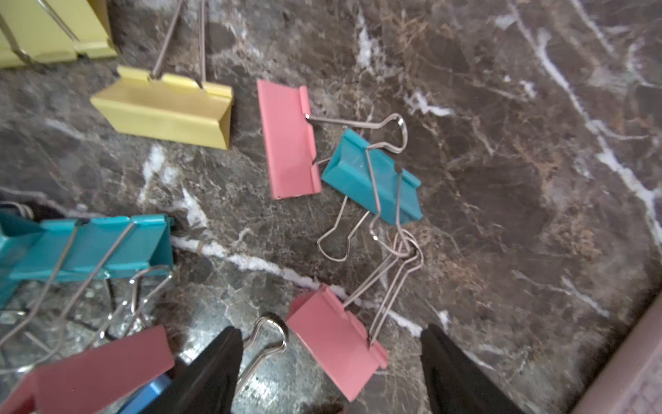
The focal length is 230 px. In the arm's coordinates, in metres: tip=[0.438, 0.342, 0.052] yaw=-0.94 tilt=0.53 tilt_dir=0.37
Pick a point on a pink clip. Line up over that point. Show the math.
Pink clip: pixel (336, 352)
Going straight down, the gripper lands at: (325, 323)
Gap right in the picture ≈ 0.006 m
Gap up in the picture ≈ -0.013 m
Picture right, in the arm's axes = (cos(yaw), sin(yaw)) = (cos(-0.94), sin(-0.94)) = (0.590, -0.808)
Picture up, in the arm's axes = (-sin(yaw), cos(yaw)) = (0.808, 0.590)
Move = gap right · picture right + gap up · picture up = 0.006 · (0.590, -0.808) + (-0.013) · (0.808, 0.590) = (-0.007, -0.013) m
Goal = tip + move = (0.438, 0.342) + (-0.007, -0.013) = (0.431, 0.329) m
Length of the move = √((-0.007)² + (-0.013)²) = 0.015 m
Already lined up (within 0.02 m)? 0.015 < 0.02, so yes
